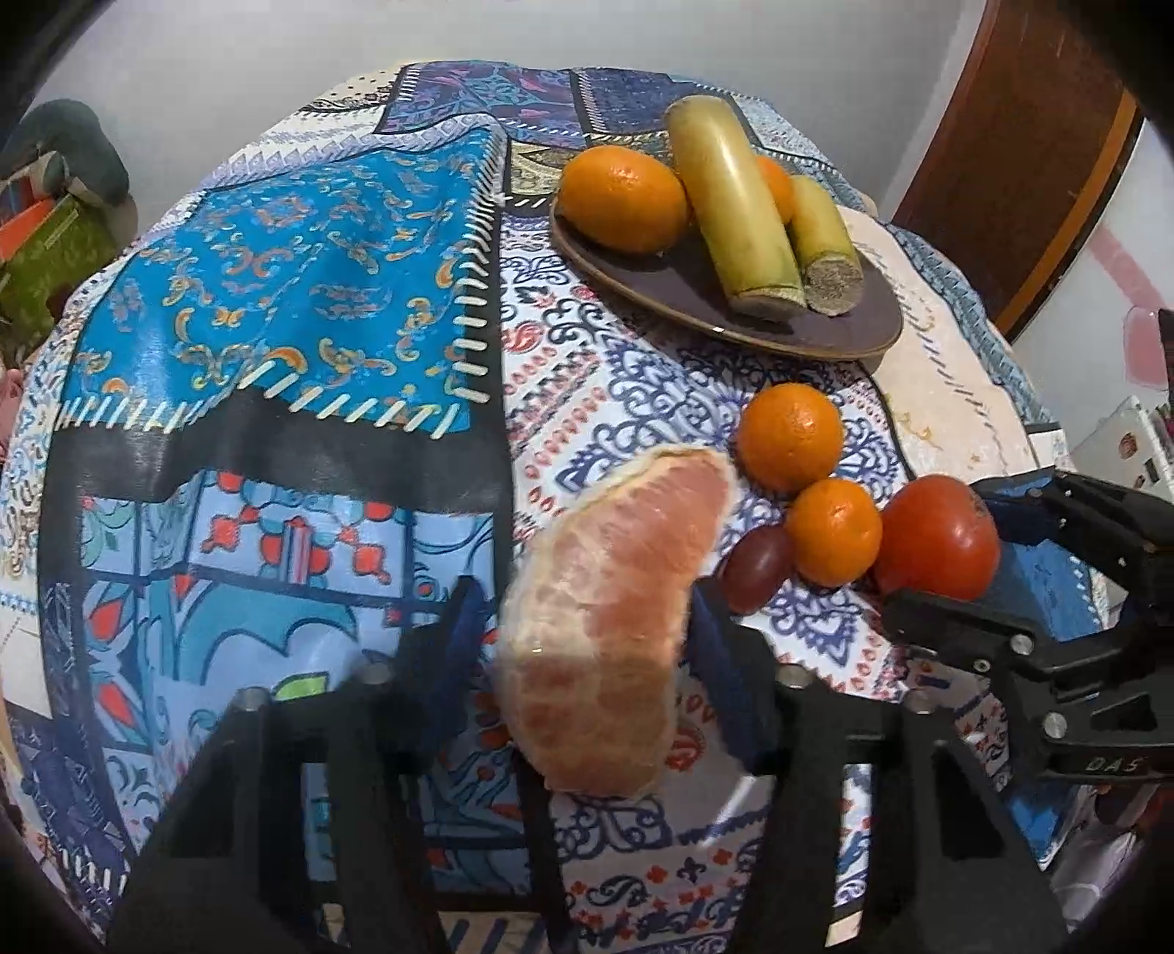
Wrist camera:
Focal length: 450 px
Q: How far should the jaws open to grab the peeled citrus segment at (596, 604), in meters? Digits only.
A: 0.043
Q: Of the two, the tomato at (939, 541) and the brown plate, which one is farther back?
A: brown plate
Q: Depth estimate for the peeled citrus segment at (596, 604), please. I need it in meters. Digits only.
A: 0.100
